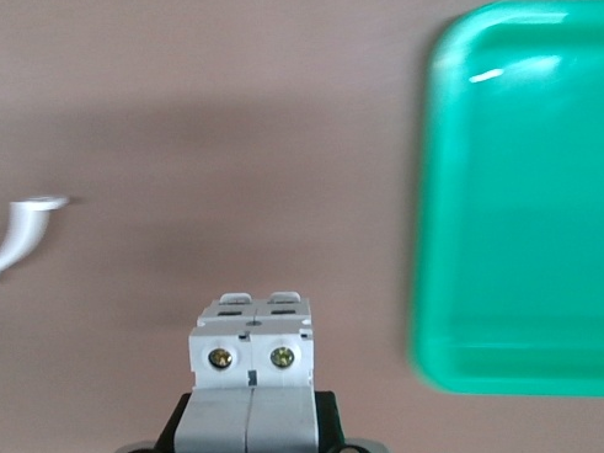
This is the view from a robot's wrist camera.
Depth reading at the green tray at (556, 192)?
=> 13.2 inches
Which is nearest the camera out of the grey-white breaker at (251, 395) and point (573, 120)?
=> the grey-white breaker at (251, 395)
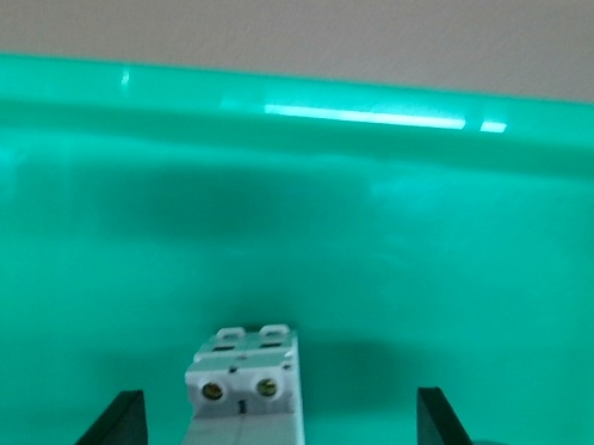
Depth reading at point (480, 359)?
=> 7.5 inches
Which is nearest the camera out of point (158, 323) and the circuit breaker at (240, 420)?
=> the circuit breaker at (240, 420)
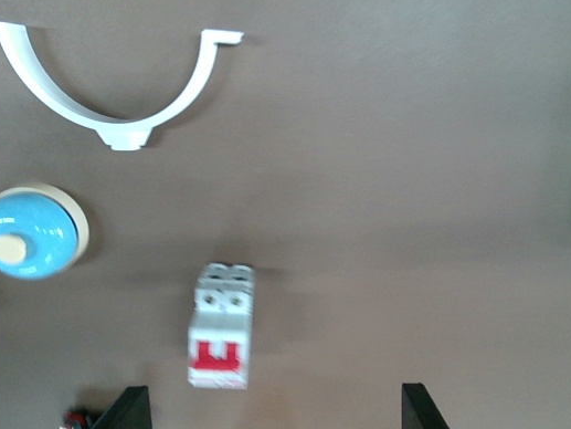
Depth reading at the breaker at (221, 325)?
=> 10.9 inches
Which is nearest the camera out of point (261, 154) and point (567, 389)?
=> point (261, 154)
